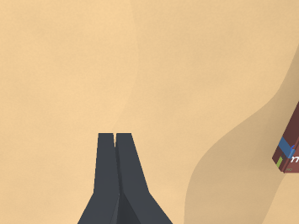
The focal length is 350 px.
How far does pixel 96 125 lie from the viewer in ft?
0.511

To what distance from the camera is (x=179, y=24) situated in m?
0.134

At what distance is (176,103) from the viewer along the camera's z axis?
0.514 ft

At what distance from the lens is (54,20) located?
12.3cm

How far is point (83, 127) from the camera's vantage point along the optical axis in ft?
0.509

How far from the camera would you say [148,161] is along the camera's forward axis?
0.176 meters

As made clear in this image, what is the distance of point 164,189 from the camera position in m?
0.190

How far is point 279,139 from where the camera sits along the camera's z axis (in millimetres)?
182

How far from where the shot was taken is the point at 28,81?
0.444ft
